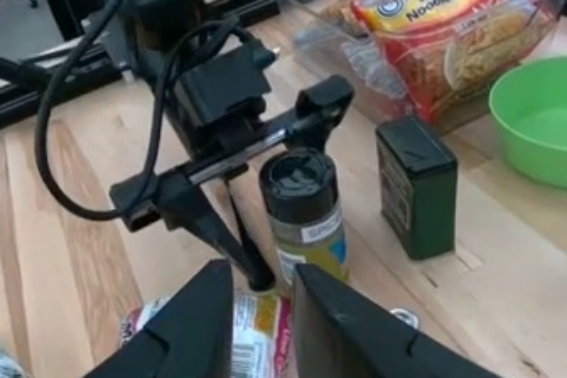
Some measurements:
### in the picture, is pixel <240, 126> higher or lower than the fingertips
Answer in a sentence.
In the picture, pixel <240, 126> appears higher than the fingertips.

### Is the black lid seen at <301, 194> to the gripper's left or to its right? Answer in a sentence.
Measured against the claw, the black lid seen at <301, 194> lies right.

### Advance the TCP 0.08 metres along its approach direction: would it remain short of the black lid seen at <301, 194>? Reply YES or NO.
YES.

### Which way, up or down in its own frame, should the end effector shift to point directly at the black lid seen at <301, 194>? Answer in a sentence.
To aim directly at the black lid seen at <301, 194>, the end effector must shift, in its own frame, down.

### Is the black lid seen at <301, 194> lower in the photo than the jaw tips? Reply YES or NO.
NO.

